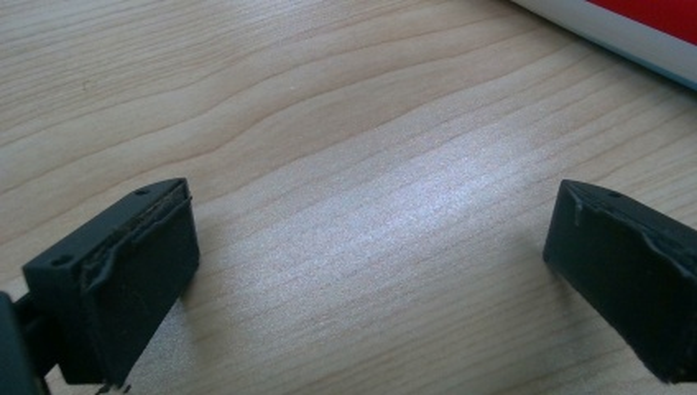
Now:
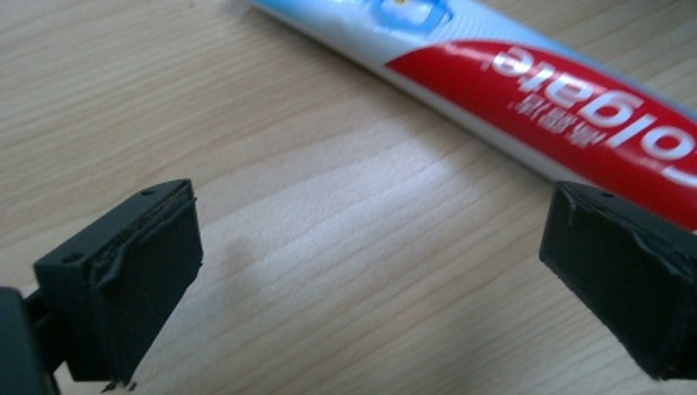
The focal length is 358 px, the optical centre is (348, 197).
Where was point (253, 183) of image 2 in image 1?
[342, 71]
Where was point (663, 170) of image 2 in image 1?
out of view
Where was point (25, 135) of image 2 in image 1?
[120, 21]
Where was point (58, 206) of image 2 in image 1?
[146, 81]
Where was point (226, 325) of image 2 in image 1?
[311, 199]
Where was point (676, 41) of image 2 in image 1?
out of view
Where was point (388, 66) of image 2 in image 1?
out of view
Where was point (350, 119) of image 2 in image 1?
[441, 20]
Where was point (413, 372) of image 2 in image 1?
[521, 263]
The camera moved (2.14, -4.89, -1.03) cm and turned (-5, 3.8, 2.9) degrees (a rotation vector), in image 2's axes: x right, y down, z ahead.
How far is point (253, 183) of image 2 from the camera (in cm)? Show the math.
Match in image 1: (342, 71)
Lens distortion: small
With the camera's turn undone = (342, 71) rotated by (5, -3.8, -2.9) degrees = (310, 35)
Shift in y = 35 - 183 = -148 px
Pixels from centre = 35 - 197 = -162 px
Depth = (focal length · move down - pixels from centre · move ahead) / shift = (358 · (-4.89) - (-162) · (-1.03)) / (-148) = (-1750.62 - 166.86) / (-148) = -1917.48 / (-148) = 13.0 cm
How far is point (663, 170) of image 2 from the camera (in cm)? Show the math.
Match in image 1: out of view, so can't triangulate
Depth ≈ 10.3 cm
